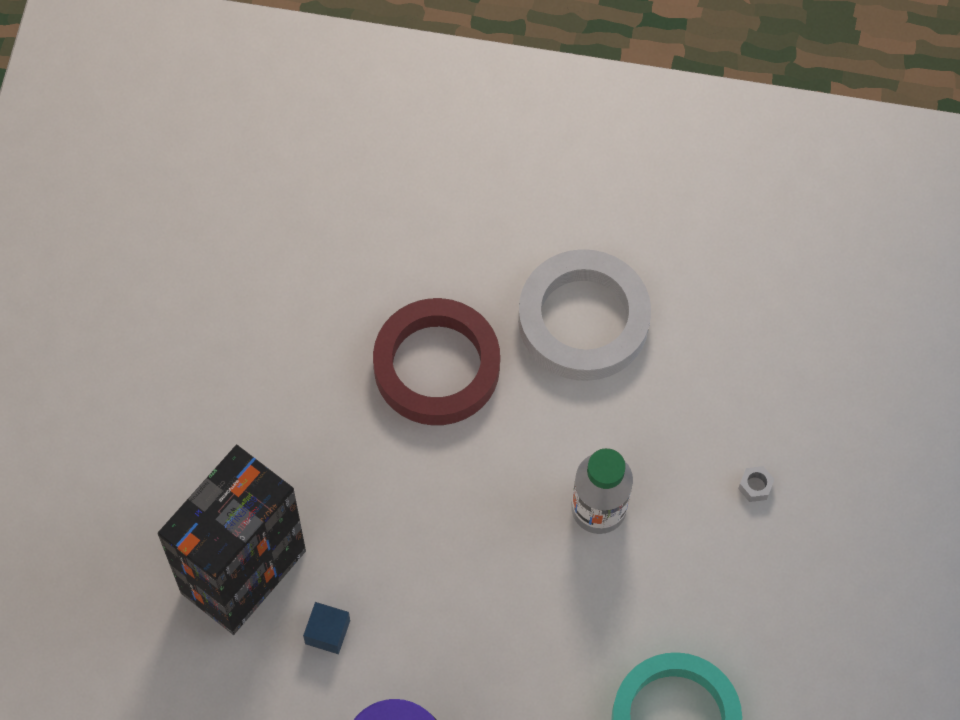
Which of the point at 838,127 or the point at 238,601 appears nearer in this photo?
the point at 238,601

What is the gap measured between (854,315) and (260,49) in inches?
23.29

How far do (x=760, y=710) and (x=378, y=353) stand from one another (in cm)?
43.7

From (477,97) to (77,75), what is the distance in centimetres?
36.6

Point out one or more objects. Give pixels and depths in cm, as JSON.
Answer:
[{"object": "bottle", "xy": [601, 491], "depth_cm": 175.3}, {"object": "nut", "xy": [761, 475], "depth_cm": 184.0}]

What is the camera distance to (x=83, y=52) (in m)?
2.00

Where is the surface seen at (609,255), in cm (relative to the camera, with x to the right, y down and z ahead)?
(11.3, -9.1, 190.2)

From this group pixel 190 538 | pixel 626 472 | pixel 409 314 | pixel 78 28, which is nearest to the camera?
pixel 190 538

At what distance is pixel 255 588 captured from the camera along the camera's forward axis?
1.76m

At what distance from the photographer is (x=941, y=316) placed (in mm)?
1909

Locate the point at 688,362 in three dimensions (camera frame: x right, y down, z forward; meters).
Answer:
(0.180, 0.002, 1.889)

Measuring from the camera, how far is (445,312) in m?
1.88

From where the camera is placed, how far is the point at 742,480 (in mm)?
1833

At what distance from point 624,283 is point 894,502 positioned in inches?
11.65

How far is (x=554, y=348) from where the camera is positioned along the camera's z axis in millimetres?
1867

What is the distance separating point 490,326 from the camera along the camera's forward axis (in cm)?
187.4

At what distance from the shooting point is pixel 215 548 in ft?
5.42

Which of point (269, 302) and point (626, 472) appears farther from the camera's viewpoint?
point (269, 302)
